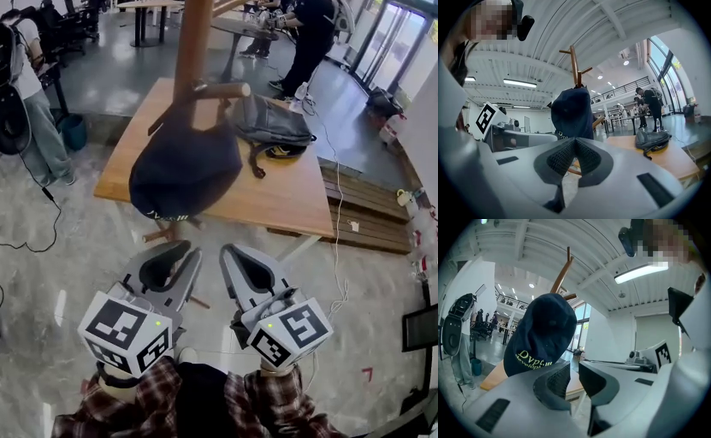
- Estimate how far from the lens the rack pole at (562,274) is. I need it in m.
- 0.24m
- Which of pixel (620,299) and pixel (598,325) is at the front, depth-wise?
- pixel (620,299)
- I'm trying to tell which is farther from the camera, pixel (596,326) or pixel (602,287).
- pixel (596,326)
